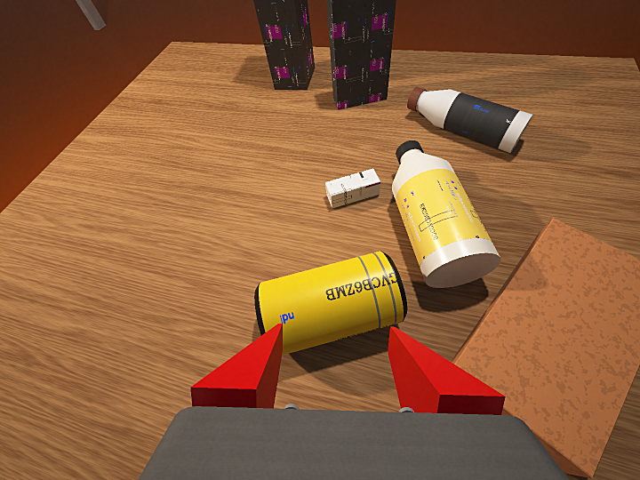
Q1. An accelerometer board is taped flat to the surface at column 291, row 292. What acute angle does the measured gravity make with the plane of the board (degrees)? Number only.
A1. 82

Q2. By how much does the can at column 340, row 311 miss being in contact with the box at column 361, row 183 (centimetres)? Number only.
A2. 9.5

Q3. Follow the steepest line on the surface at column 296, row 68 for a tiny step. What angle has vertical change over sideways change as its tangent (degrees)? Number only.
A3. 90

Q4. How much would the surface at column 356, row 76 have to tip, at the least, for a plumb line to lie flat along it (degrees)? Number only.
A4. 0

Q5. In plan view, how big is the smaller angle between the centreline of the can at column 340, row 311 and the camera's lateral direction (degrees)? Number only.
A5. 14

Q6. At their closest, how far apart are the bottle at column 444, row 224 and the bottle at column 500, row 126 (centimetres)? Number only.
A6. 7.3

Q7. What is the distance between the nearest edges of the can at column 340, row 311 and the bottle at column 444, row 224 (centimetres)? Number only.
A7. 2.9

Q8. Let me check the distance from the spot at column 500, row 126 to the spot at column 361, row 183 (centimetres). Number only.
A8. 18.2

